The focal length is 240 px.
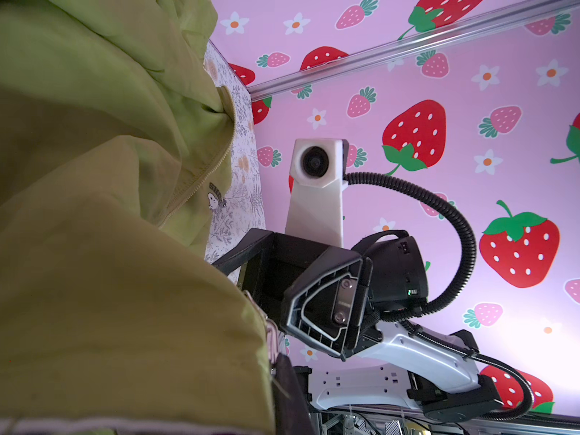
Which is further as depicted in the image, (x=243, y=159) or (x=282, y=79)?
(x=282, y=79)

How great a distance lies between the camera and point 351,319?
17.7 centimetres

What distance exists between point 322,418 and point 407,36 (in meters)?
1.017

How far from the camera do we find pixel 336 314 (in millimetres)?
160

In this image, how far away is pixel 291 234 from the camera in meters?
0.201

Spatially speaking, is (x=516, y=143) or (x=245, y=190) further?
(x=516, y=143)

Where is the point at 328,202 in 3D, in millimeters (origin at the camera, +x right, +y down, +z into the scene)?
(28, -10, 188)

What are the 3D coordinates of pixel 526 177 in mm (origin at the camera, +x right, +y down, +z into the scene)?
(615, -97, 716)

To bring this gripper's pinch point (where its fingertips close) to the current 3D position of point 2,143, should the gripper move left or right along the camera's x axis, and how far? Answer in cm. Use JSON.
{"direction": "left", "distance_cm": 16.0}

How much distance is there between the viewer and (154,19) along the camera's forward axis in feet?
0.704

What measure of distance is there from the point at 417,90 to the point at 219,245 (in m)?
0.708

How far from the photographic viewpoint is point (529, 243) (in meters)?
0.717

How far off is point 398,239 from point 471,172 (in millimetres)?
642

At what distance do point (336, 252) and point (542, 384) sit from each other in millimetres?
965

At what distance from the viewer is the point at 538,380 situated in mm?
731

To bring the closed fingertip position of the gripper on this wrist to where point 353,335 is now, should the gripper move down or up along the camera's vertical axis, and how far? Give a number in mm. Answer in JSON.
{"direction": "down", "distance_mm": 25}

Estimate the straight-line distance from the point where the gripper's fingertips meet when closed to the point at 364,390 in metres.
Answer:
0.450

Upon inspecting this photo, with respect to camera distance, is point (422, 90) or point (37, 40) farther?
point (422, 90)

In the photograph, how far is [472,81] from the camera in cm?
73.9

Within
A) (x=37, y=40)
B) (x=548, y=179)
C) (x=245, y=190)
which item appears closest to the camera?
(x=37, y=40)

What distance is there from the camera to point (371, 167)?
79.3cm

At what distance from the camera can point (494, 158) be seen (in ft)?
2.396

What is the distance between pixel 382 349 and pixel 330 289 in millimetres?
208

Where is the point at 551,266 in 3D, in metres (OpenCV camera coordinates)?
(0.679, 0.121, 0.709)

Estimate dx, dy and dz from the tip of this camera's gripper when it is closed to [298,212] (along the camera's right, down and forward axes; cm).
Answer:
(1.6, -5.8, 10.6)

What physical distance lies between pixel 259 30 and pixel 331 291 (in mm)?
645

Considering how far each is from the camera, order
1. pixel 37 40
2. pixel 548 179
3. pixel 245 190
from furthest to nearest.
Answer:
pixel 548 179
pixel 245 190
pixel 37 40
